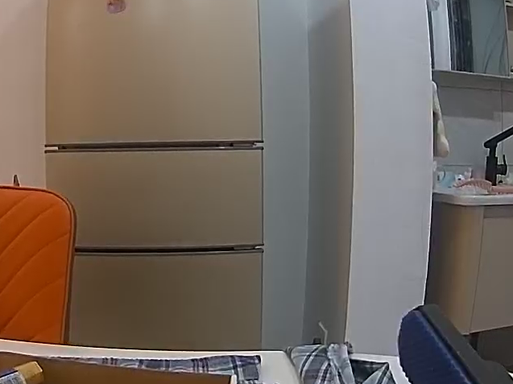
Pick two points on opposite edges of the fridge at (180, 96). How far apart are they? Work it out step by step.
Physical span ≈ 51.2 cm
Opposite edges: (47, 96), (260, 96)
Span in the image = 260 - 47 = 213 px
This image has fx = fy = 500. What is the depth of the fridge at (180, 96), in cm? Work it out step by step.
Depth = focal length · physical span / span in the image = 500 · 51.2 / 213 = 120.2 cm
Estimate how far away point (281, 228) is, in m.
1.70
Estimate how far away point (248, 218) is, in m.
1.17
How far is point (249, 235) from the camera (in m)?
1.17
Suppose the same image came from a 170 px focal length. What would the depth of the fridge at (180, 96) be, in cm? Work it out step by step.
Depth = focal length · physical span / span in the image = 170 · 51.2 / 213 = 40.9 cm
